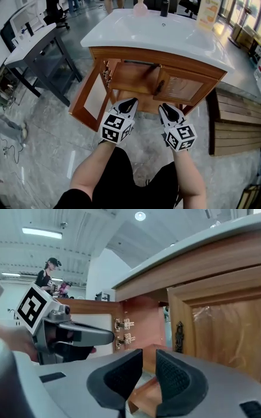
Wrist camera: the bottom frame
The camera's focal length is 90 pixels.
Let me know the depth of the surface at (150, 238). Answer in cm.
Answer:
500.3 cm
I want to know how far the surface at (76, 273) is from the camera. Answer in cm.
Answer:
436.2 cm
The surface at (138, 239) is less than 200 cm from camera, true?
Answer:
nope
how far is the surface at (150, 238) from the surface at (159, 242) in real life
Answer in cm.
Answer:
82.4 cm
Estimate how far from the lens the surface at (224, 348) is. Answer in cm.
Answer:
10.9 cm
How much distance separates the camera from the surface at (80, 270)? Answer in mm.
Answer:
4121 mm
